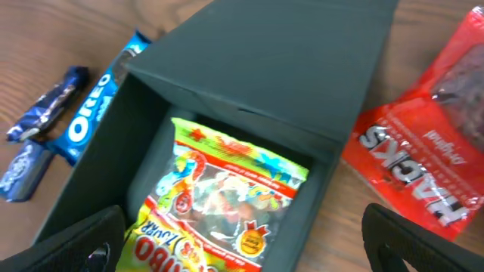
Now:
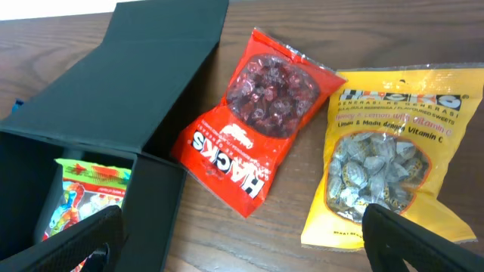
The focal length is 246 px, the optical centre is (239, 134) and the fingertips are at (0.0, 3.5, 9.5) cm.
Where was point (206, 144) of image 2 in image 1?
[385, 144]
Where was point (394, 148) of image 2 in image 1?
out of view
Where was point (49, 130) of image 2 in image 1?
[196, 84]
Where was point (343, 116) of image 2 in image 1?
out of view
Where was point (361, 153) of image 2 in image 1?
out of view
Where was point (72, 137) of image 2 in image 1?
[233, 100]
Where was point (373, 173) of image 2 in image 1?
out of view
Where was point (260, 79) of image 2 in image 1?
out of view
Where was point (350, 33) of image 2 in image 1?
out of view
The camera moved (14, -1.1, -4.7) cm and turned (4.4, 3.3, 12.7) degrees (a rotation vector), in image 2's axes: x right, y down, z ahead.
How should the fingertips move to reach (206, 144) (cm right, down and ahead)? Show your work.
Match in image 1: (385, 144)
Lens distortion: small
With the camera's turn undone = (385, 144) rotated by (-4.4, -3.3, -12.7) degrees = (367, 132)
Parallax in x = 367 − 206 = 161 px
Pixels from centre = 367 − 239 = 128 px
Depth = (focal length × move right − pixels from centre × move ahead) ÷ parallax = (246 × 14 − 128 × (-4.7)) ÷ 161 = (3444 − (-601.6)) ÷ 161 = 4045.6 ÷ 161 = 25.1 cm
Right of the camera = (x − centre x) × depth ÷ focal length = (206 − 239) × 25.1 ÷ 246 = -3.4 cm
Down from the camera = (y − centre y) × depth ÷ focal length = (144 − 134) × 25.1 ÷ 246 = 1.0 cm
Offset = (right, down, depth) − fingertips = (-3.4, 1.0, 25.1) − (0.0, 3.5, 9.5) = (-3.4, -2.5, 15.6) cm
Would the fingertips close on that exact spot? no
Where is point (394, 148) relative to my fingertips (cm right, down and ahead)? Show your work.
Match in image 1: out of view, so can't triangulate
Depth ≈ 19.2 cm
Right of the camera = (x − centre x) × depth ÷ focal length = (394 − 239) × 19.2 ÷ 246 = 12.1 cm
Down from the camera = (y − centre y) × depth ÷ focal length = (148 − 134) × 19.2 ÷ 246 = 1.1 cm
Offset = (right, down, depth) − fingertips = (12.1, 1.1, 19.2) − (0.0, 3.5, 9.5) = (12.1, -2.4, 9.7) cm
Would the fingertips close on that exact spot? no
